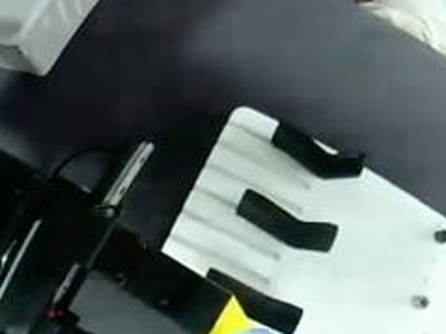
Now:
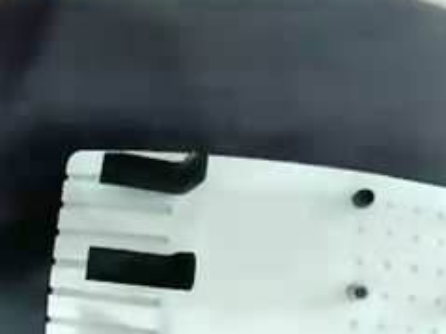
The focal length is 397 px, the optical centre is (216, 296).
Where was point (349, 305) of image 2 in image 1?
[413, 310]
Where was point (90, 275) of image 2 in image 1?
[239, 211]
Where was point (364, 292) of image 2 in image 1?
[425, 304]
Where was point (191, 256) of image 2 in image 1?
[334, 228]
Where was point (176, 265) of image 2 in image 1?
[313, 231]
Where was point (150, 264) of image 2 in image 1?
[288, 222]
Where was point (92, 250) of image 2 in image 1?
[248, 192]
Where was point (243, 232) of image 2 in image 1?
[357, 227]
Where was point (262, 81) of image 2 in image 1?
[396, 120]
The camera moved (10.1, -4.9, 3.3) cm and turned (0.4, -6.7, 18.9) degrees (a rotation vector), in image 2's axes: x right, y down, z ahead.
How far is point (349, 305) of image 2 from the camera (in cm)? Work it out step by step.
In image 1: (413, 310)
Lens distortion: too large to triangulate
Estimated depth ≈ 23.7 cm
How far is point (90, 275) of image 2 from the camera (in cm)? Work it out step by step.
In image 1: (239, 211)
Lens distortion: too large to triangulate
Estimated depth ≈ 22.5 cm
